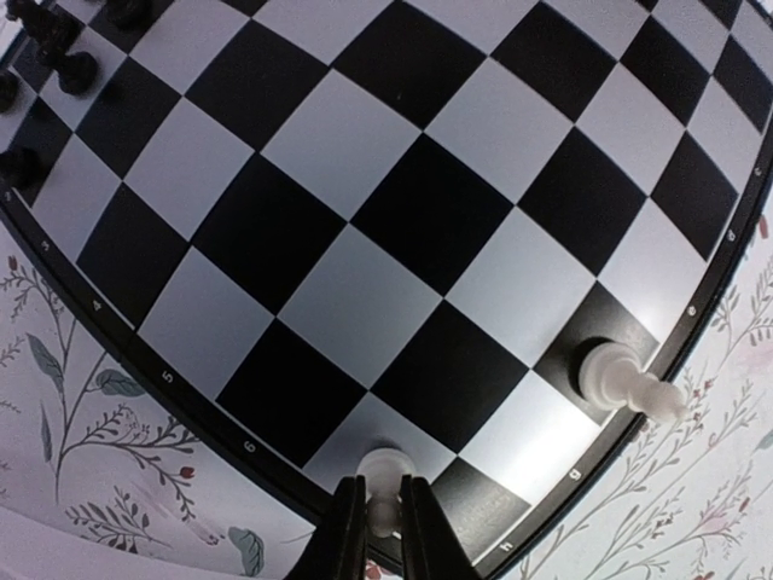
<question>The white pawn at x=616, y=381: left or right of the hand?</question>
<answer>Right</answer>
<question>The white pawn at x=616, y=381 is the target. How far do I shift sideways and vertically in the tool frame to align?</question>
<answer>6.1 centimeters to the right; 2.3 centimeters up</answer>
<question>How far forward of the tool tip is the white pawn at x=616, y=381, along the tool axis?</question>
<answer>Around 1.3 centimeters</answer>
